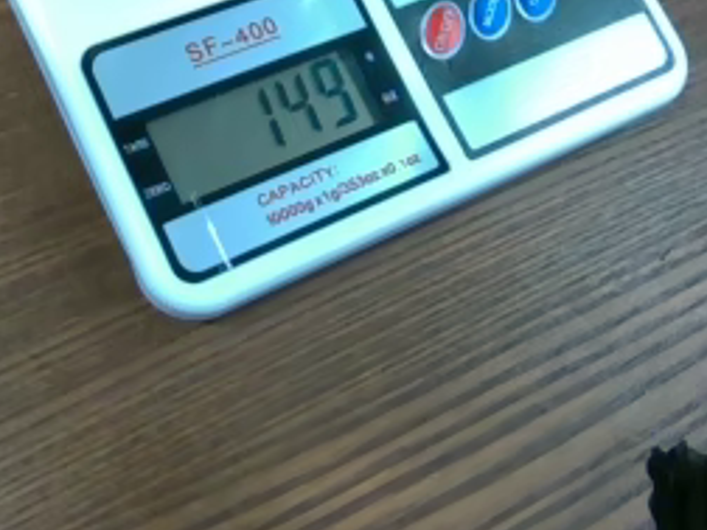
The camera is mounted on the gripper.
Judging by the image, how wide do you think the display is?

1.9 centimeters

Determine the length of the display.

4.9 centimeters

Estimate the camera's range to the scale.

21.2 centimeters

